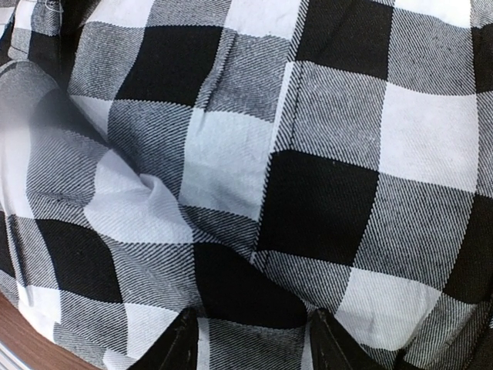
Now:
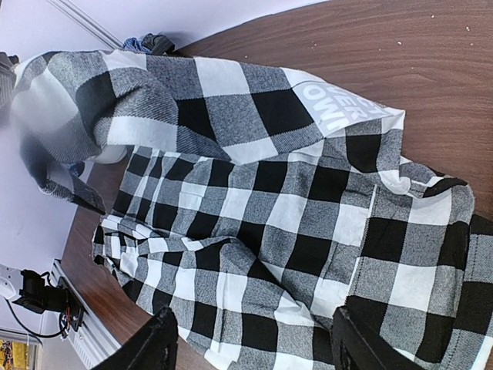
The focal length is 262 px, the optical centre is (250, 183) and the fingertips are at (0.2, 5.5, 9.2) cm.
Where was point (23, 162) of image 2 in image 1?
out of view
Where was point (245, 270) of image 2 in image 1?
[26, 114]
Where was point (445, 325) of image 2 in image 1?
out of view
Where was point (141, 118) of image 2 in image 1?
out of view
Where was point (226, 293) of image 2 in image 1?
[8, 178]
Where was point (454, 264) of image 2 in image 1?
out of view
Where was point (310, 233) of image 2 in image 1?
[174, 21]
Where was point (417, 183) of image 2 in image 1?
out of view
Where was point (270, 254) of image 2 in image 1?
[86, 76]
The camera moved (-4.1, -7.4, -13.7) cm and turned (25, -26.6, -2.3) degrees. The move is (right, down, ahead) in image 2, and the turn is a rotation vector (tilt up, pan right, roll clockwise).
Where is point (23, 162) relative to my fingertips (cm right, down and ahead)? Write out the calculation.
Same point in image 1: out of view, so can't triangulate
Estimated depth ≈ 9.0 cm
Right of the camera ≈ -10.7 cm
Down from the camera ≈ -1.0 cm
Offset = (right, down, depth) − fingertips = (-10.7, -1.0, 9.0) − (0.2, 5.5, 9.2) = (-10.9, -6.5, -0.2) cm
If I closed now, would that point be between the fingertips? no
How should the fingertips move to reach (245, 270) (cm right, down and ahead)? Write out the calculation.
Same point in image 1: (26, 114)
Lens distortion: too large to triangulate
Estimated depth ≈ 25.1 cm
Right of the camera ≈ -0.5 cm
Down from the camera ≈ 8.6 cm
Offset = (right, down, depth) − fingertips = (-0.5, 8.6, 25.1) − (0.2, 5.5, 9.2) = (-0.7, 3.1, 15.9) cm
If I closed now, would that point be between the fingertips? no
